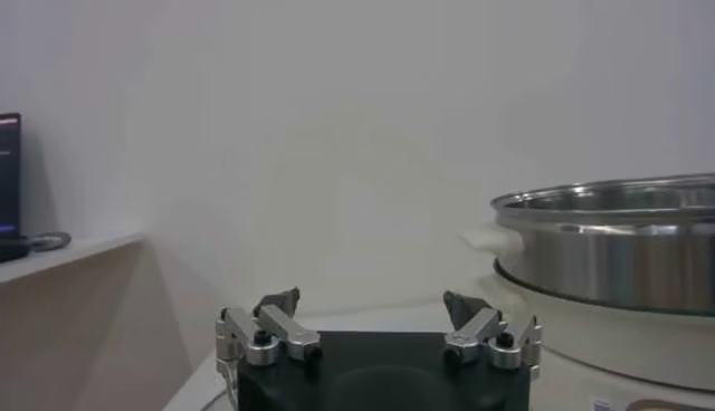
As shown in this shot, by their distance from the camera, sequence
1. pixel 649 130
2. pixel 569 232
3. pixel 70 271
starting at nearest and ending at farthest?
pixel 569 232, pixel 649 130, pixel 70 271

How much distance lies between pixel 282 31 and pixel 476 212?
51.2 cm

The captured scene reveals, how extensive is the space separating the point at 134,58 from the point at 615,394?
909 millimetres

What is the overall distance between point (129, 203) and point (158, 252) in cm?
11.9

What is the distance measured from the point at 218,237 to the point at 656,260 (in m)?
0.71

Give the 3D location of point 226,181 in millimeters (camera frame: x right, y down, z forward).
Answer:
(-267, -61, 748)

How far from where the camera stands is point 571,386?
1.065 feet

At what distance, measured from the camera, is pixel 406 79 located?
2.291 ft

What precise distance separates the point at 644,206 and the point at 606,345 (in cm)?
25.4

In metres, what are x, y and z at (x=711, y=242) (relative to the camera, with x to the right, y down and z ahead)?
(0.255, 0.023, 0.264)

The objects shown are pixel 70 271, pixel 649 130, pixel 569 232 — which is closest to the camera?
pixel 569 232

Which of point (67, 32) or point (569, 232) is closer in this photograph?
point (569, 232)

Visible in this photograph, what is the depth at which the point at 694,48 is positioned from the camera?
0.69 m

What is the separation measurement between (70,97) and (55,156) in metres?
0.13

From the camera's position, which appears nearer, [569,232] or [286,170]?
[569,232]

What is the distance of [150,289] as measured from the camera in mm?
792

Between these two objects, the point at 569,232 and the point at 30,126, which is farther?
the point at 30,126

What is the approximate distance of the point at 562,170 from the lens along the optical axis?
2.317 ft

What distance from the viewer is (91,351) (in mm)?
815

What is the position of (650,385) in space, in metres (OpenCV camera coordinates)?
(0.233, 0.139, 0.291)

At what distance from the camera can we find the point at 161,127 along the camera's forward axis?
2.443 ft

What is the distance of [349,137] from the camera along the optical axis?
718mm

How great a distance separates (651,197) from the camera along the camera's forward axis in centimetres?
46.3
